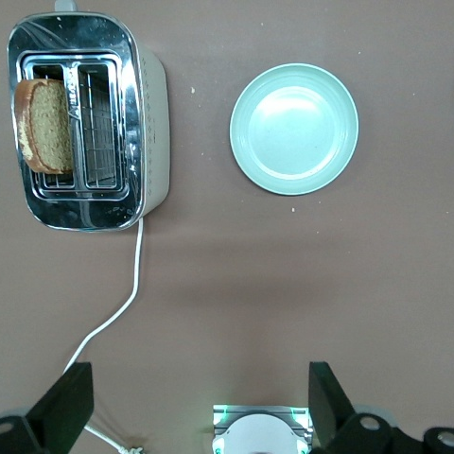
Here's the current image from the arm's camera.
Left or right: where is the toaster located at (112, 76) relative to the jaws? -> Left.
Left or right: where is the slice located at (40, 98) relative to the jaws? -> Left.
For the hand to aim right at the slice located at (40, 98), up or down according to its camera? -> Up.
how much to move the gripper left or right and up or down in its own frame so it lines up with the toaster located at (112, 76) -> 11.8 centimetres to the left, 21.4 centimetres up.
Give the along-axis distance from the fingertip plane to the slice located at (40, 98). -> About 24.9 centimetres.
